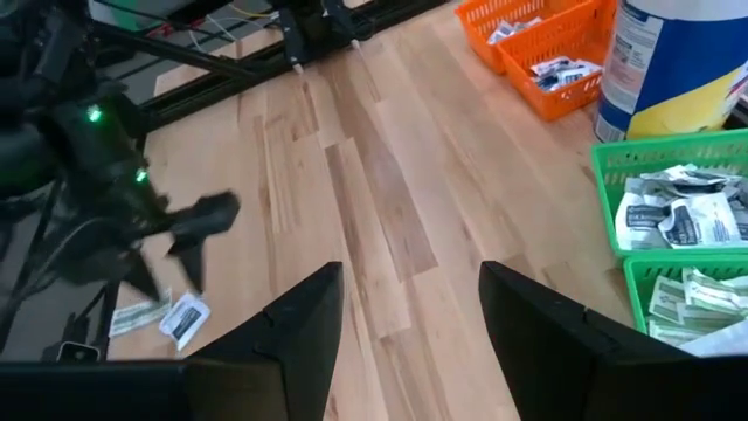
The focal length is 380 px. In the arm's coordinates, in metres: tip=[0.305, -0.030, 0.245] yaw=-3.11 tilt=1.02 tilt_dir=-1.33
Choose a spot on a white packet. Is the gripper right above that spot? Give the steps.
White packet: pixel (639, 215)
Going straight down, the gripper lands at: (492, 409)
Error right in the picture ≈ 0.146 m
Error up in the picture ≈ 0.131 m
Picture right, in the arm's axes = (cos(yaw), sin(yaw)) = (cos(-3.11), sin(-3.11)) = (-1.000, -0.032)
Picture up, in the arm's axes = (-sin(yaw), cos(yaw)) = (0.032, -1.000)
Move = error right · picture right + error up · picture up = 0.146 · (-1.000, -0.032) + 0.131 · (0.032, -1.000) = (-0.142, -0.136) m
New position = tip + move = (0.305, -0.030) + (-0.142, -0.136) = (0.163, -0.166) m
Length of the move = √((-0.142)² + (-0.136)²) = 0.197 m
Lined up (within 0.02 m)? 0.197 ≥ 0.02, so no
